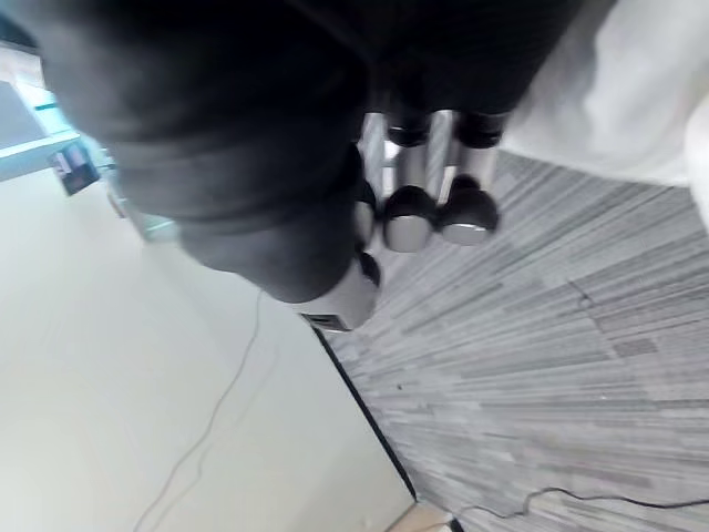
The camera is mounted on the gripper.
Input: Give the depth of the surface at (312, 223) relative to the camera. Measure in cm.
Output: 6.6 cm
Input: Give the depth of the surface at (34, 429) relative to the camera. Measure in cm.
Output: 154.9 cm
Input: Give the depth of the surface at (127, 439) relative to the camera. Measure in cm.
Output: 167.0 cm
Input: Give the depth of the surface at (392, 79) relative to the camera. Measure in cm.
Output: 7.4 cm
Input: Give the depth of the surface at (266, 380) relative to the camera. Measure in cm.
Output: 201.1 cm
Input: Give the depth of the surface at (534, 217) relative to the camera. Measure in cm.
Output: 60.7 cm
